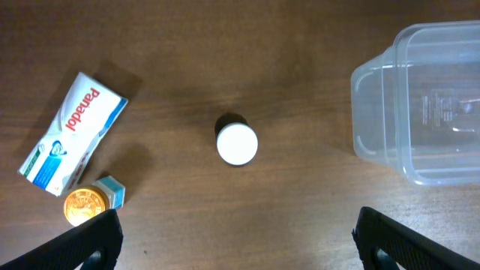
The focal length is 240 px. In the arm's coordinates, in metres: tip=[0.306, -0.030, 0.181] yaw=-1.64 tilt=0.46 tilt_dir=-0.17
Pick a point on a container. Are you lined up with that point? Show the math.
Container: pixel (415, 85)
Spot straight below the gripper: (232, 164)
Error right in the image: about 0.227 m
Error up in the image: about 0.099 m
Image right, in the arm's axes = (cos(yaw), sin(yaw)) = (cos(-1.64), sin(-1.64)) = (-0.069, -0.998)
Image up, in the arm's axes = (-sin(yaw), cos(yaw)) = (0.998, -0.069)
Move = error right * image right + error up * image up = 0.227 * (-0.069, -0.998) + 0.099 * (0.998, -0.069) = (0.083, -0.233) m
Target = tip + move = (0.306, -0.030) + (0.083, -0.233) = (0.389, -0.263) m
Distance to move = sqrt(0.083^2 + (-0.233)^2) = 0.247 m
Lined up (within 0.02 m)? 0.247 >= 0.02, so no
